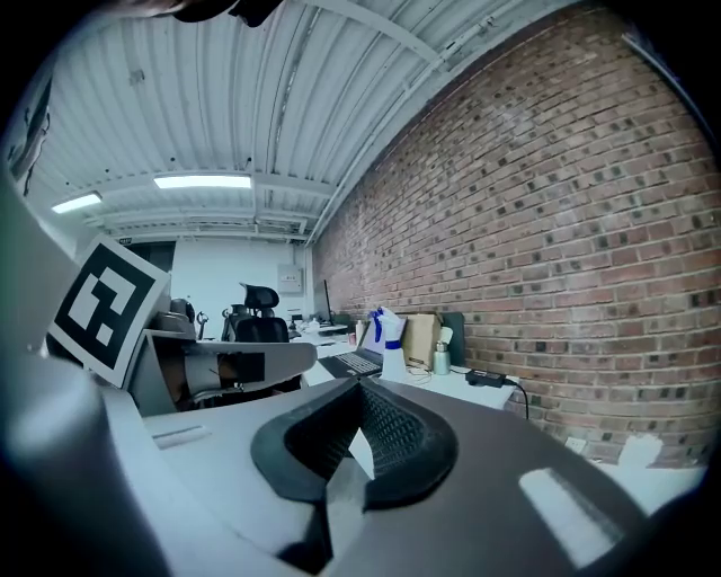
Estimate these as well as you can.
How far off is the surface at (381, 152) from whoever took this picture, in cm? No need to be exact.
~133 centimeters.
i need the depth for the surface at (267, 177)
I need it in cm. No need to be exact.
~171 centimeters.
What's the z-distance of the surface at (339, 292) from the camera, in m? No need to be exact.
~2.07 meters.
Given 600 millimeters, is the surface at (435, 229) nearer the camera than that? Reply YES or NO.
NO.
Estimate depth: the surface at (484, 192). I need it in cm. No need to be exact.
~63 centimeters.
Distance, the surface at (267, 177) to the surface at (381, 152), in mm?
~1388 millimeters.
